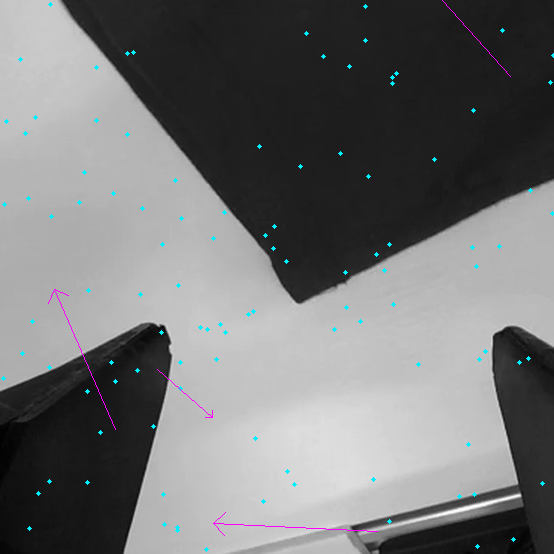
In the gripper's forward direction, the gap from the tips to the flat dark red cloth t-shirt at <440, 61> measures 3.7 in.
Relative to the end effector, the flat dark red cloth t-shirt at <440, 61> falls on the right.
